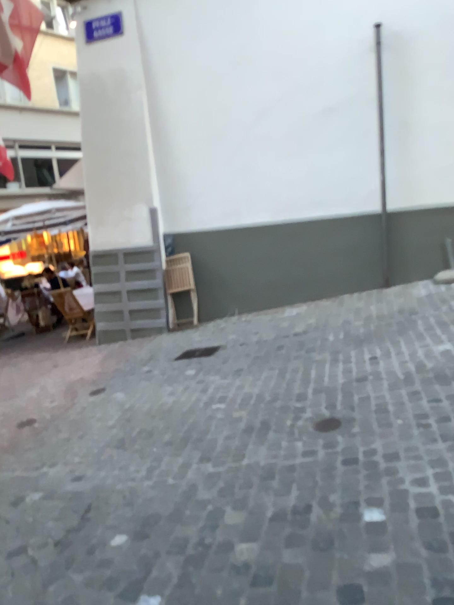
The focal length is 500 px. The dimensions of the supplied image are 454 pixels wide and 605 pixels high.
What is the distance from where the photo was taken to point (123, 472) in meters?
3.11

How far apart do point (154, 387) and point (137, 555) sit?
249 centimetres

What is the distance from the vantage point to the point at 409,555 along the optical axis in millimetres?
1866

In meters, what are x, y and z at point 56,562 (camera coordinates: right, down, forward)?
(-0.78, 1.24, 2.32)

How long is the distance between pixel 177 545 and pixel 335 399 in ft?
5.12

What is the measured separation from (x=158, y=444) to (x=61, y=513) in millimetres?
778

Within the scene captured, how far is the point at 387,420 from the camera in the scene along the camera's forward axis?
9.53ft

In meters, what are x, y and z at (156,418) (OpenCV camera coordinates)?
(-0.54, 0.95, 3.88)

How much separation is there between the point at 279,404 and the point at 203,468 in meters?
0.87

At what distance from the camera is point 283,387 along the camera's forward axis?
389 cm

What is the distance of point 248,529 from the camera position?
7.40 feet

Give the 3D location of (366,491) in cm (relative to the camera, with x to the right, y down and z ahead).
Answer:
(65, 91, 232)

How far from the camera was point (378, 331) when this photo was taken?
4590 millimetres

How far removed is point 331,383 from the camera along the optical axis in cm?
372

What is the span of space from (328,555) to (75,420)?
2.88 m

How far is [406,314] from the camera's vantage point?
189 inches

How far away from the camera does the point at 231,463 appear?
2.89m
